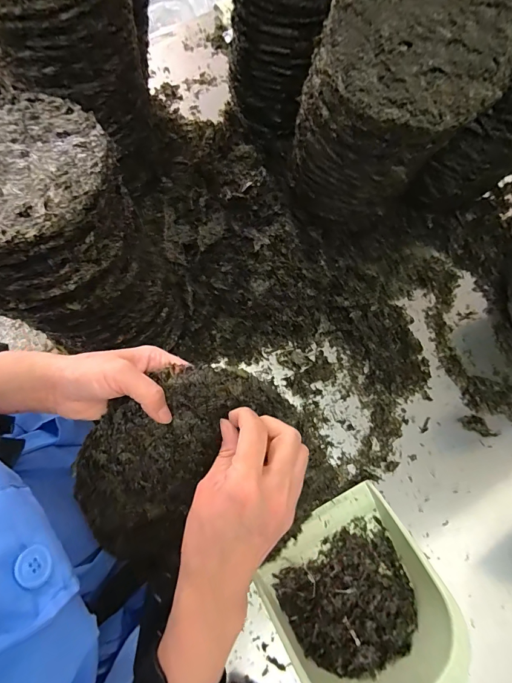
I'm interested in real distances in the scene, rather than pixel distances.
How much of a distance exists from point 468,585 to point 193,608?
0.502 m

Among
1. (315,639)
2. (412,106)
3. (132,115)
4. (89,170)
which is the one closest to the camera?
(89,170)

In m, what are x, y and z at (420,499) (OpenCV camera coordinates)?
(0.250, 0.245, 0.558)

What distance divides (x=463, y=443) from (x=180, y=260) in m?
0.570

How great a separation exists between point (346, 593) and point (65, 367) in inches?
19.18

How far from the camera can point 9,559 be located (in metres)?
0.165

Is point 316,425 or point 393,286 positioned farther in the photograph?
point 393,286

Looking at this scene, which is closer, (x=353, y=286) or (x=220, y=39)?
(x=353, y=286)

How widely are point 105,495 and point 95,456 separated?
3.5 cm

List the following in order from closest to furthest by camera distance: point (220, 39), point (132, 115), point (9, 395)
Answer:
point (9, 395) → point (132, 115) → point (220, 39)

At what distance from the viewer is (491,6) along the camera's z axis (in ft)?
1.337

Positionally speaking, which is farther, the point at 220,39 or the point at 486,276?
the point at 220,39

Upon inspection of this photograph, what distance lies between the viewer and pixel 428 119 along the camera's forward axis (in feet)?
1.293

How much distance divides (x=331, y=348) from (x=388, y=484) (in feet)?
0.770

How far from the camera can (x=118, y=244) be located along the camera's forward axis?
36.9 cm

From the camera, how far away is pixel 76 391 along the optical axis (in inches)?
9.78

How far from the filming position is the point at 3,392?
0.826 feet

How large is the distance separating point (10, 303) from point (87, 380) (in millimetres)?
195

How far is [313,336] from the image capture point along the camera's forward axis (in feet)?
2.056

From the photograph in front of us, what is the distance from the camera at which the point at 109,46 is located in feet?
1.414

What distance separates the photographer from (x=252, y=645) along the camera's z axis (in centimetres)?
47.8

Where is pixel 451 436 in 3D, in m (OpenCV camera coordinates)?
(0.315, 0.157, 0.598)

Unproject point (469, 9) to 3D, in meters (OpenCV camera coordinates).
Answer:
(0.230, -0.365, 0.407)
